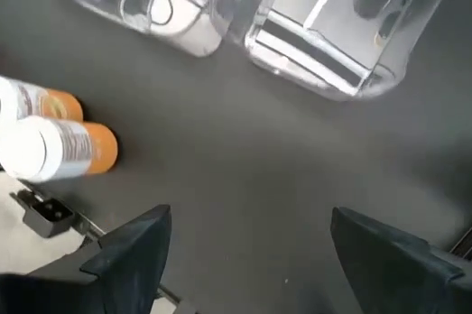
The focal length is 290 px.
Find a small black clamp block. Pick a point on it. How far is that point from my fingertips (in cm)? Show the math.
Where the fingertips would meet: at (253, 213), depth ≈ 10.9 cm
Small black clamp block: at (48, 217), depth ≈ 38.0 cm
Ahead = object depth − fingertip depth = 38.0 − 10.9 = 27.1 cm
Right of the fingertips ≈ -24.1 cm
Down from the fingertips ≈ 5.1 cm
Distance = √(ahead² + right² + down²) = √(27.1² + (-24.1)² + 5.1²) = 36.6 cm
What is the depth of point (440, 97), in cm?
31.0
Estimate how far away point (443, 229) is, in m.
0.318
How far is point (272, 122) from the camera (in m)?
0.352
